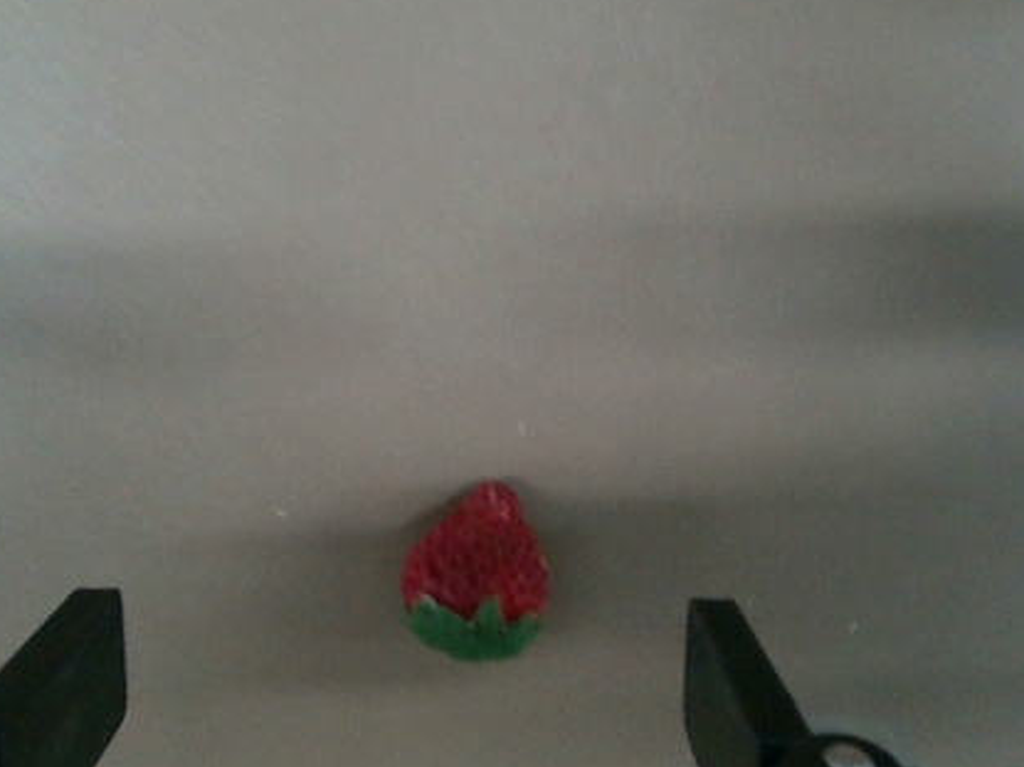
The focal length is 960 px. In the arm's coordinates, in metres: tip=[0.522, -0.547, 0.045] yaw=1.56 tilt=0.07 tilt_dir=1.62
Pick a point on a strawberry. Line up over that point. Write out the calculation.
Strawberry: pixel (477, 588)
Spot straight below the gripper: (405, 561)
Error right in the picture ≈ 0.014 m
Error up in the picture ≈ -0.004 m
Picture right, in the arm's axes = (cos(yaw), sin(yaw)) = (cos(1.56), sin(1.56)) = (0.011, 1.000)
Picture up, in the arm's axes = (-sin(yaw), cos(yaw)) = (-1.000, 0.011)
Move = error right × picture right + error up × picture up = 0.014 × (0.011, 1.000) + (-0.004) × (-1.000, 0.011) = (0.004, 0.014) m
Goal = tip + move = (0.522, -0.547) + (0.004, 0.014) = (0.526, -0.533) m
Length of the move = √(0.004² + 0.014²) = 0.015 m
Lined up to begin with (within 0.02 m)? 0.015 < 0.02, so yes
